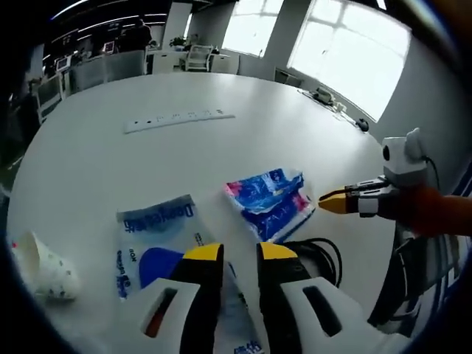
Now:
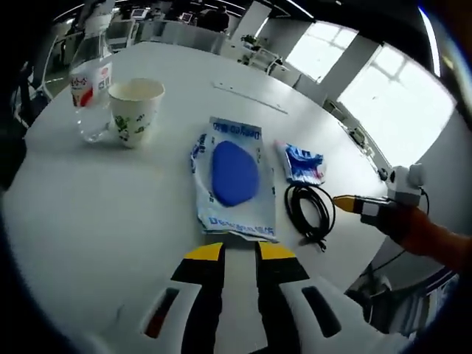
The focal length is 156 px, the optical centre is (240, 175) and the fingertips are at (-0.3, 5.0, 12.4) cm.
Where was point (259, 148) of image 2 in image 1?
[198, 233]
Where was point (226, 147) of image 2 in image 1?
[152, 263]
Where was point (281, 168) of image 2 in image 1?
[245, 235]
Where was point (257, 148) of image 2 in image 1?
[196, 234]
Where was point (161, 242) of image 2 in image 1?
out of view
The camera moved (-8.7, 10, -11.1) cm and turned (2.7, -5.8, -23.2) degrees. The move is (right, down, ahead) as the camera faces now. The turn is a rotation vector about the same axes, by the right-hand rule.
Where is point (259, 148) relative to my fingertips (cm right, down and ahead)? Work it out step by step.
Match in image 1: (198, 233)
Lens distortion: small
Without the rotation = (198, 233) rotated by (-2.7, 5.8, 23.2) degrees = (193, 222)
Shift in y = 222 - 148 = 74 px
Pixels from centre = 222 - 175 = 47 px
Depth = (focal length * move down - pixels from centre * move ahead) / shift = (156 * 10 - 47 * (-11.1)) / 74 = (1560 - (-521.7)) / 74 = 2081.7 / 74 = 28.1 cm
Right of the camera = (x - centre x) * depth / focal length = (259 - 240) * 28.1 / 156 = 3.4 cm
Down from the camera = (y - centre y) * depth / focal length = (148 - 175) * 28.1 / 156 = -4.9 cm
From the fingertips = (right, down, depth) - fingertips = (3.4, -4.9, 28.1) - (-0.3, 5.0, 12.4) = (3.7, -9.9, 15.7) cm
Would the fingertips close on that exact spot? no
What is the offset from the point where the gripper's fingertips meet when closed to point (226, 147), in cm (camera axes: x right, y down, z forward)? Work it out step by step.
Match in image 1: (152, 263)
Lens distortion: too large to triangulate
Estimated depth: about 24.1 cm
Right of the camera = (x - centre x) * depth / focal length = (226 - 240) * 24.1 / 156 = -2.2 cm
Down from the camera = (y - centre y) * depth / focal length = (147 - 175) * 24.1 / 156 = -4.3 cm
From the fingertips = (right, down, depth) - fingertips = (-2.2, -4.3, 24.1) - (-0.3, 5.0, 12.4) = (-1.9, -9.3, 11.7) cm
Would the fingertips close on that exact spot? no
